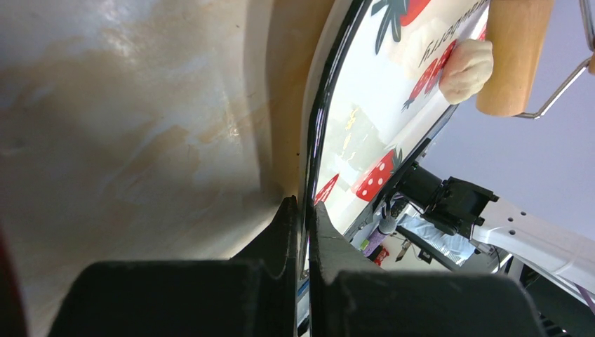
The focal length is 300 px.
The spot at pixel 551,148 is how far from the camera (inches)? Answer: 25.9 in
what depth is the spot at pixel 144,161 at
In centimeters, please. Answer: 6.3 cm
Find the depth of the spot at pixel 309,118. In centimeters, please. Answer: 10.2 cm
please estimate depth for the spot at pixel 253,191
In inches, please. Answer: 4.5 in
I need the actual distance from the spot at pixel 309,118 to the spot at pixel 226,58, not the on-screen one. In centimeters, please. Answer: 4.2 cm
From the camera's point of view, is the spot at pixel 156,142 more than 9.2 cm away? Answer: no
